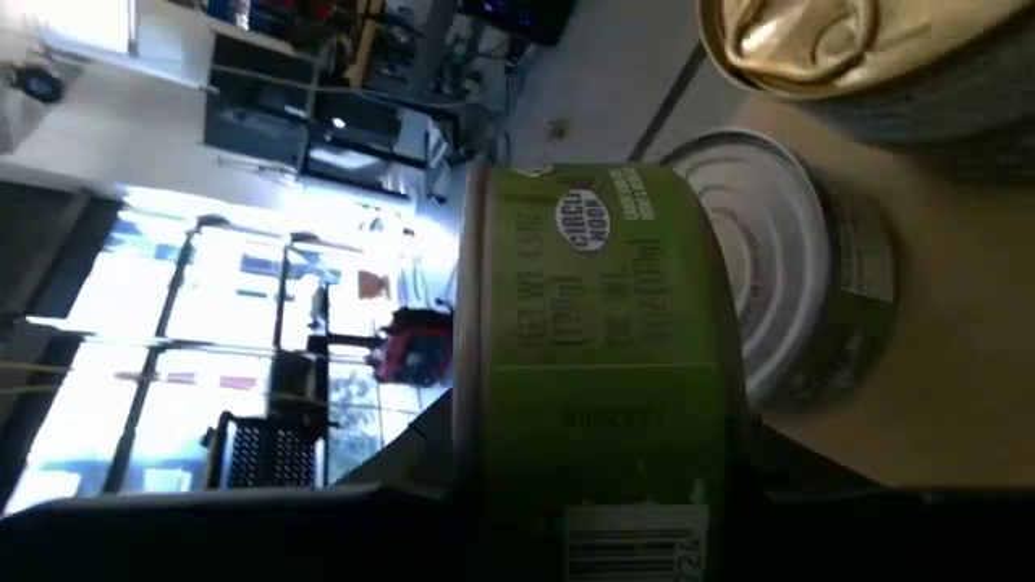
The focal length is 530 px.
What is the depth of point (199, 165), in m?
3.81
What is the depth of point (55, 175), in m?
3.53
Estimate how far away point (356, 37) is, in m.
2.71
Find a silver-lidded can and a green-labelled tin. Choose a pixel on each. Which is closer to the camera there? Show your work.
Silver-lidded can: pixel (802, 236), depth ≈ 14.1 cm
Green-labelled tin: pixel (599, 341), depth ≈ 7.0 cm
Depths: 7.0 < 14.1
Closer: green-labelled tin
